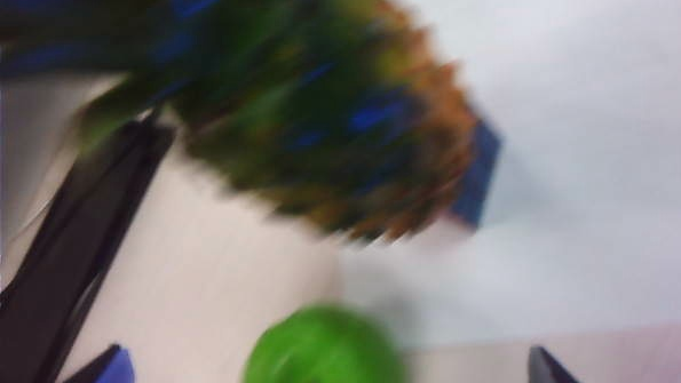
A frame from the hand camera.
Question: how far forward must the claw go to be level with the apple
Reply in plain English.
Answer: The fingertips would draw level with the apple after a forward move of 9.2 centimeters.

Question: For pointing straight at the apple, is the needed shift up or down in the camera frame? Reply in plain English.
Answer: To line up on the apple, the camera view shows the gripper should go down.

